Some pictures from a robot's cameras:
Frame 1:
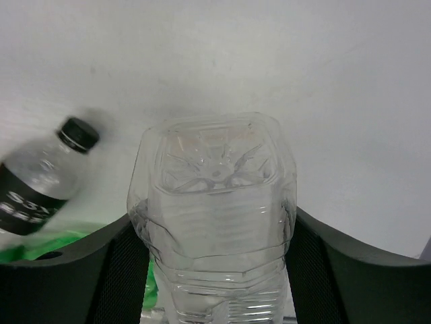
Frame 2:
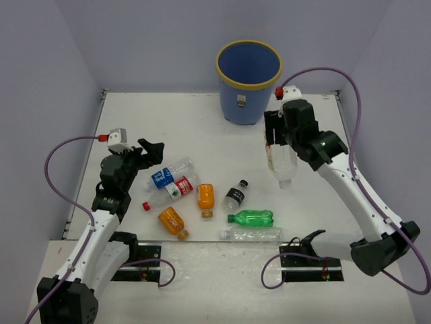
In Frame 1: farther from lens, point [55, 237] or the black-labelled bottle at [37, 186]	point [55, 237]
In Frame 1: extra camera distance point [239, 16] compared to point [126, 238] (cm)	15.1
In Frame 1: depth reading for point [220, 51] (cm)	25.0
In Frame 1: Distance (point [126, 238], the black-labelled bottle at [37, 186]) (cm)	17.1
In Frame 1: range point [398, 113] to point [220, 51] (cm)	21.6
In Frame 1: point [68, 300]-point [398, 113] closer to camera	point [68, 300]
